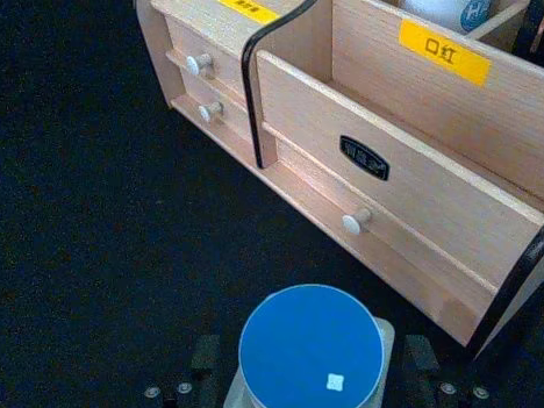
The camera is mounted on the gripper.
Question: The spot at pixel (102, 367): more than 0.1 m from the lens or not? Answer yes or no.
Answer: yes

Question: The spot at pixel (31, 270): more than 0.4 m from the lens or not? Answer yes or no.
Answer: no

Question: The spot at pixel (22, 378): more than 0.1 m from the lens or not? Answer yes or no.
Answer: yes

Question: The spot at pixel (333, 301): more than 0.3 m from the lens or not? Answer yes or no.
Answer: no

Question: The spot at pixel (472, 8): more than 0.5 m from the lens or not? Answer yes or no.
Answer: no

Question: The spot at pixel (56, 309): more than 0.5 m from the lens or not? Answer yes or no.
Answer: no

